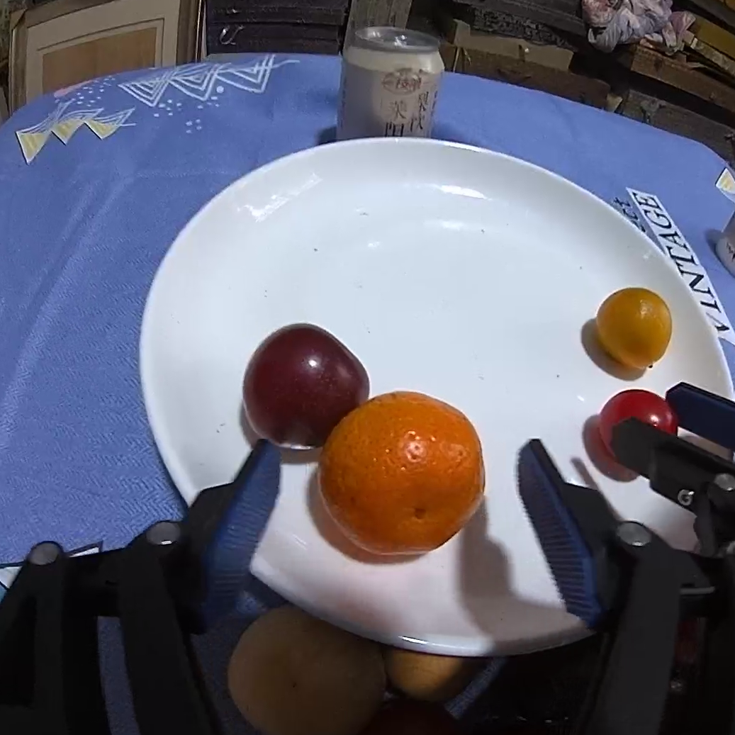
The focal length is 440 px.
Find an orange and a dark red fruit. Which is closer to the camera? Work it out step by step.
Orange: at (402, 461), depth: about 10.2 cm
Dark red fruit: at (303, 381), depth: about 12.3 cm
Comparison: 10.2 < 12.3
Closer: orange
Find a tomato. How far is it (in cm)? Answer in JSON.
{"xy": [630, 404], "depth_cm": 14.7}
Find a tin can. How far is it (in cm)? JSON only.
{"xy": [394, 68], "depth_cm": 21.8}
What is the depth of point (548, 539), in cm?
8.8
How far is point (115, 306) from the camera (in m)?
0.178
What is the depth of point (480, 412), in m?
0.169
